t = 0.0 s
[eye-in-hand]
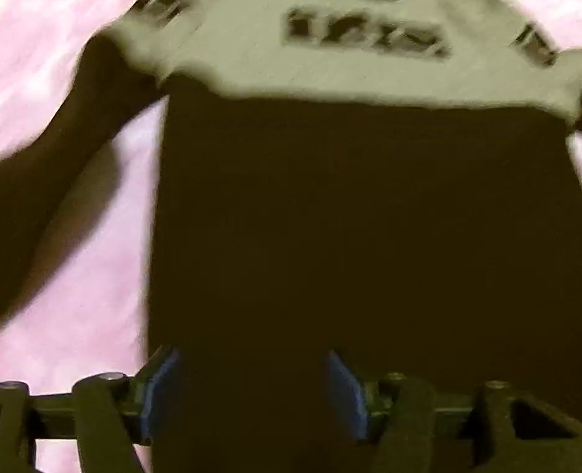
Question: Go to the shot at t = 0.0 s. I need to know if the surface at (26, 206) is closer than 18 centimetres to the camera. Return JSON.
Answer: {"estimate": false}

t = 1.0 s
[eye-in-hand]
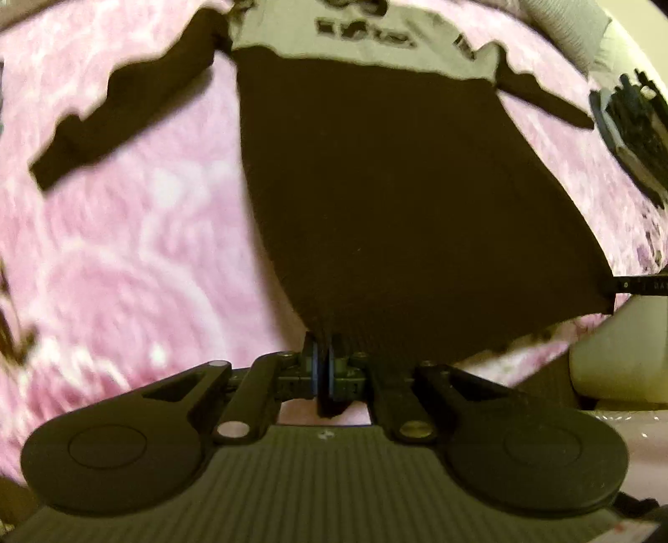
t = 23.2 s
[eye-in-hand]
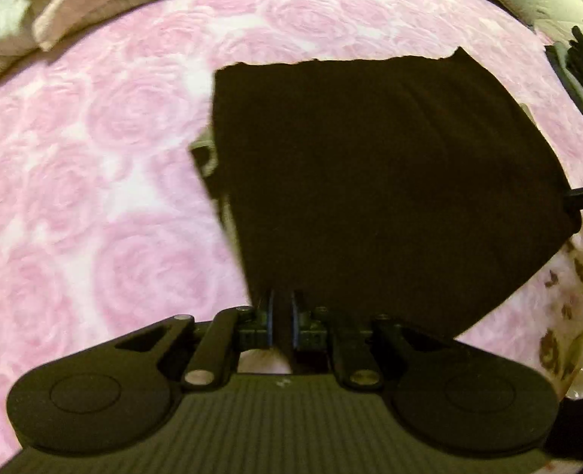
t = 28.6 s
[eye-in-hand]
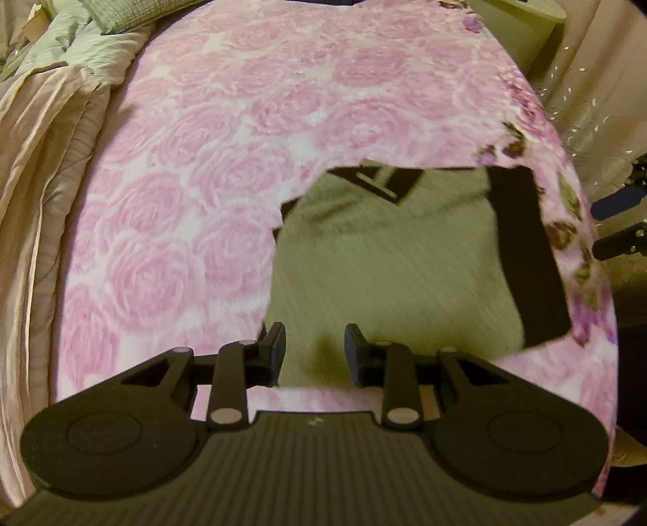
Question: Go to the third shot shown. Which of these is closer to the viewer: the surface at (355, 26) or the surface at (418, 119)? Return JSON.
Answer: {"estimate": "surface at (418, 119)"}

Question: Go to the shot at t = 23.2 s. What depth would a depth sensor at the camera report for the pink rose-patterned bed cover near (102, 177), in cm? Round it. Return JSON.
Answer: {"estimate_cm": 21}

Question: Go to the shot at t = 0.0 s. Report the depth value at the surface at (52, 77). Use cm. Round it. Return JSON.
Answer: {"estimate_cm": 38}

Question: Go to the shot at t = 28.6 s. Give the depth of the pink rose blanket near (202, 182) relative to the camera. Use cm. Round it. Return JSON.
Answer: {"estimate_cm": 35}

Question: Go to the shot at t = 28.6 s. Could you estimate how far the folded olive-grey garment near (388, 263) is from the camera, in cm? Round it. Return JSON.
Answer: {"estimate_cm": 28}

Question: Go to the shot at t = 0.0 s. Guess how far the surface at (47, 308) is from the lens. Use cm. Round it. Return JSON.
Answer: {"estimate_cm": 28}

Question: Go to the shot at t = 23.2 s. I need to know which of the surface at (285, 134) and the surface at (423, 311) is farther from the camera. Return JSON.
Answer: {"estimate": "surface at (285, 134)"}

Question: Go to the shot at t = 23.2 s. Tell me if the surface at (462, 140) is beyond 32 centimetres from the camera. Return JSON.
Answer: {"estimate": false}

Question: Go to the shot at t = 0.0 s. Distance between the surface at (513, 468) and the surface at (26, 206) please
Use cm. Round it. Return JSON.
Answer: {"estimate_cm": 34}

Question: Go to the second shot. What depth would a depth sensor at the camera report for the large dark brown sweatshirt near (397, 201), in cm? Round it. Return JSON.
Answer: {"estimate_cm": 26}

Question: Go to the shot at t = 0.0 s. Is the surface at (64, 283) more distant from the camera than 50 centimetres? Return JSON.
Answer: {"estimate": false}

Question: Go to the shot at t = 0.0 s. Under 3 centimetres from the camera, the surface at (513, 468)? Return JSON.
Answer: {"estimate": false}

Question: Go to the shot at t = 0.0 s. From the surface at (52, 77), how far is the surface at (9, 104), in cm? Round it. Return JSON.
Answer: {"estimate_cm": 5}

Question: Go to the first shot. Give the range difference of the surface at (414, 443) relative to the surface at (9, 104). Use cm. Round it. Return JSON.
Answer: {"estimate_cm": -29}

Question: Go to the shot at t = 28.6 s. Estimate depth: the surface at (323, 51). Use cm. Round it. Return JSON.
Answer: {"estimate_cm": 44}

